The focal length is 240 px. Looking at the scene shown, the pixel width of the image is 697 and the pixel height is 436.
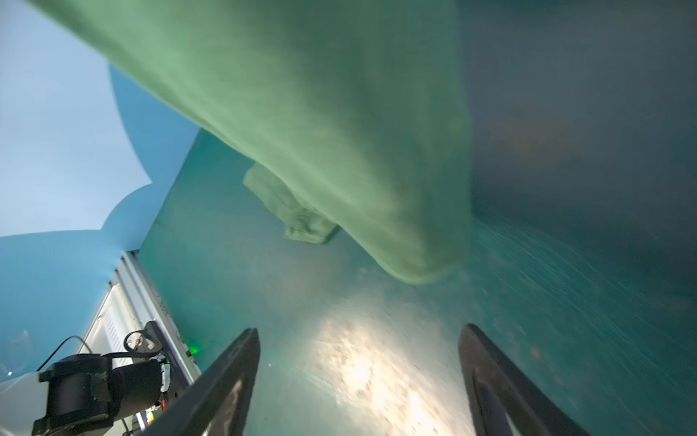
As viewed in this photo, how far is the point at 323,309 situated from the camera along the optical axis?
11.77 inches

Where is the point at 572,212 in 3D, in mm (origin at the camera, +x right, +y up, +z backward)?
(192, -5, -210)

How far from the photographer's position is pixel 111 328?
517mm

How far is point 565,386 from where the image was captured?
188 millimetres

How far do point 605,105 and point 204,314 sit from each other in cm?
55.7

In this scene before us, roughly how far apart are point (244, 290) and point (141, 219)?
38.6 cm

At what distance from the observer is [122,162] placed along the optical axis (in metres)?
0.50

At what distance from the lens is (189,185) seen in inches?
20.21

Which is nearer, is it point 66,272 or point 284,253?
point 284,253

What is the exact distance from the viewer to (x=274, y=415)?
296mm

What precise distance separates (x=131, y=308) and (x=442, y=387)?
1.979ft

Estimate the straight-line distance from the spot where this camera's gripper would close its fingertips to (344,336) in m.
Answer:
0.20

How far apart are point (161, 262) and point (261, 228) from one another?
27.8 cm

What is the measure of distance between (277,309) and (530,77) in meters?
0.39

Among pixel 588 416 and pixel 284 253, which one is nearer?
pixel 588 416

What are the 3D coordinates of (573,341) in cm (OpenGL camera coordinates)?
(17.5, -9.9, -19.1)

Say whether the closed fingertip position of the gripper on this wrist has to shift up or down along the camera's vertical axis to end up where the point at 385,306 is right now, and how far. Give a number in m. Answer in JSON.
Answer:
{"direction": "down", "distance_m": 0.051}

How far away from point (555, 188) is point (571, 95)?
0.293 ft

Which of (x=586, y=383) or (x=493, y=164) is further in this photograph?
(x=493, y=164)

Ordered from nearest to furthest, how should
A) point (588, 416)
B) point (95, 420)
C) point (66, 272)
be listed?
point (588, 416) → point (95, 420) → point (66, 272)

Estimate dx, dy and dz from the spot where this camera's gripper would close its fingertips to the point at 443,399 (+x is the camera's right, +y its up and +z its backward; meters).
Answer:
(0.086, -0.114, -0.127)

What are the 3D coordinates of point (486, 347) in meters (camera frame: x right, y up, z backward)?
(0.044, -0.043, -0.080)

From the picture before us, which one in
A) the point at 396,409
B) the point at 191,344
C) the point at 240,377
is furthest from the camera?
the point at 191,344

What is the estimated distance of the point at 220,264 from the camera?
1.344 ft

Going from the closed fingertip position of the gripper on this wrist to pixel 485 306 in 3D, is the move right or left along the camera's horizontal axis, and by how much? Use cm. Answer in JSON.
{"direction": "right", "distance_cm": 12.5}

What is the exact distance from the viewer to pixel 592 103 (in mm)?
223

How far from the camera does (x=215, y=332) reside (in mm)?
377
